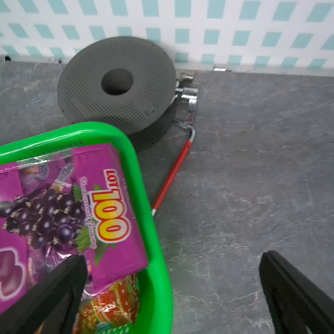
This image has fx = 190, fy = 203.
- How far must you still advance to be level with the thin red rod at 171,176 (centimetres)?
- roughly 20.8 cm
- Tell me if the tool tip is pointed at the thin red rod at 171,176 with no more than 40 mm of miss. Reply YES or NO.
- NO
